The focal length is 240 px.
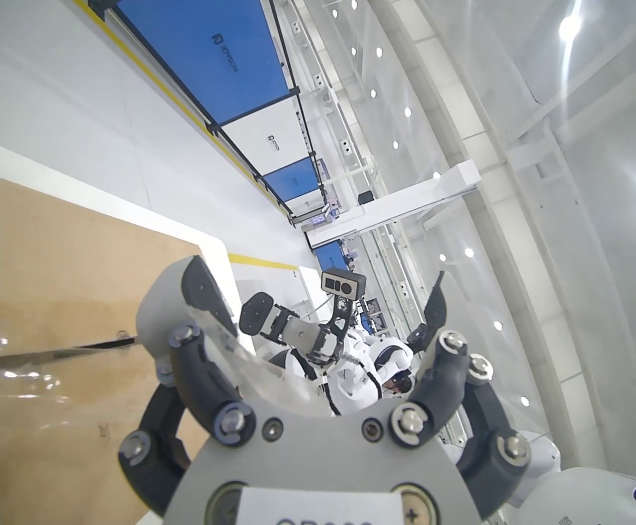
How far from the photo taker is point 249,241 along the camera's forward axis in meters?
2.797

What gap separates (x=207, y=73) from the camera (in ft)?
6.900

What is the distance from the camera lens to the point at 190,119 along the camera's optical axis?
7.555 ft

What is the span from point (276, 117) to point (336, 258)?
4.293 meters

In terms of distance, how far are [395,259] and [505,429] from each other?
7.523m

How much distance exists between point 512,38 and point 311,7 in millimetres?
5612

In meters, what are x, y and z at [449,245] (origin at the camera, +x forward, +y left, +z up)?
(6.445, -3.468, 0.481)

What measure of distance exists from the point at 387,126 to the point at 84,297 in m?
7.694

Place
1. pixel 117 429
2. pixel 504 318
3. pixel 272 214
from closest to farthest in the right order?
pixel 117 429, pixel 272 214, pixel 504 318

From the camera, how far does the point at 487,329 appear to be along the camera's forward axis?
5.968 meters

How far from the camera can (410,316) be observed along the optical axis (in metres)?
6.947

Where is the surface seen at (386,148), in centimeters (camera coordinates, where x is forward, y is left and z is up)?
(664.2, -179.9, 324.0)

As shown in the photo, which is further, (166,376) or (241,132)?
(241,132)

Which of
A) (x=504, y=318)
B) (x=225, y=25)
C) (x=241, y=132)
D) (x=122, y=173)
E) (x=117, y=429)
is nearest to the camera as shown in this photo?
(x=117, y=429)

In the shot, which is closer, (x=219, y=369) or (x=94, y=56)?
(x=219, y=369)

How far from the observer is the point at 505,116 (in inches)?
162.70

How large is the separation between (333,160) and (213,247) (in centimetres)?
657.6

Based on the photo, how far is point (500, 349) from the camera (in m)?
5.765

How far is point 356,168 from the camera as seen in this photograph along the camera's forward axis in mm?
6839

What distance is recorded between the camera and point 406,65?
17.393ft

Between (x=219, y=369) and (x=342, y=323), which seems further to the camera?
(x=342, y=323)

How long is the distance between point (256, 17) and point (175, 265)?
267.8 centimetres

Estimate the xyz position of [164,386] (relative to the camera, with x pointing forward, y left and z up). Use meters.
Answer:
(0.080, 0.056, -0.043)
